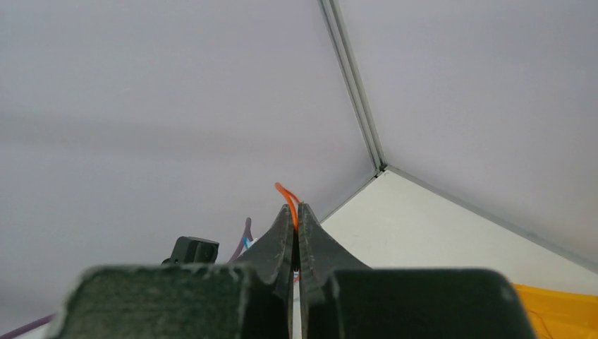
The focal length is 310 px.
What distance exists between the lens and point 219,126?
63.8 centimetres

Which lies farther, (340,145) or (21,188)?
(340,145)

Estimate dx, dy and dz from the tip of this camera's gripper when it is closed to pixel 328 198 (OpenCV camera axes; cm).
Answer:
(8.5, 5.6, 72.2)

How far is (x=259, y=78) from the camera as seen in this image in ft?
2.114

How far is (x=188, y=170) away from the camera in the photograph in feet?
2.091

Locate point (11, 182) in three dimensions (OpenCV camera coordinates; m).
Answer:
(-0.475, 0.017, 0.498)

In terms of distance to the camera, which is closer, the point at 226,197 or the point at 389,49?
the point at 389,49

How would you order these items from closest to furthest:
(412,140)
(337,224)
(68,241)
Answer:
(68,241) < (412,140) < (337,224)

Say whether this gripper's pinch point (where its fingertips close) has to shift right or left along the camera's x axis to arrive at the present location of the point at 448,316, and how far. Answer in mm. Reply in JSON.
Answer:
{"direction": "right", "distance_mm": 16}

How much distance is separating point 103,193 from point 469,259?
717 mm

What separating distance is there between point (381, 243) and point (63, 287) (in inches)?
26.27

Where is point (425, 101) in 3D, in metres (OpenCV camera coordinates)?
(0.252, -0.142, 0.608)

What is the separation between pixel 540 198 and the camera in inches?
20.63

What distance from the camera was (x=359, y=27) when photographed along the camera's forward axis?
0.633 meters

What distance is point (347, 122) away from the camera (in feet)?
2.650

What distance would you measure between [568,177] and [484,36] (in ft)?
0.824

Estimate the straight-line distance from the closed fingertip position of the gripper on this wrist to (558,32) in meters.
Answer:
0.417

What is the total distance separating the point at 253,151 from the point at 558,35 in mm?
547

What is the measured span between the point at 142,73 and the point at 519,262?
0.762m

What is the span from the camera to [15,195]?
0.507 meters

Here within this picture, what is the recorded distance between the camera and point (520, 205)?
1.880 feet

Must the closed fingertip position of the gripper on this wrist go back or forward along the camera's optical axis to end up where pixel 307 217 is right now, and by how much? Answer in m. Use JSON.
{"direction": "back", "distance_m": 0.032}

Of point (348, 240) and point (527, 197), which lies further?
point (348, 240)

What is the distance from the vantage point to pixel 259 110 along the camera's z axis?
0.670 metres

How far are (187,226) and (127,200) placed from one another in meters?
0.139

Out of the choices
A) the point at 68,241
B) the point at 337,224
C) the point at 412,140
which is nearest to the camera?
the point at 68,241

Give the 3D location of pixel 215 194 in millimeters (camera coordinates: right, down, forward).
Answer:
(-190, 50, 687)
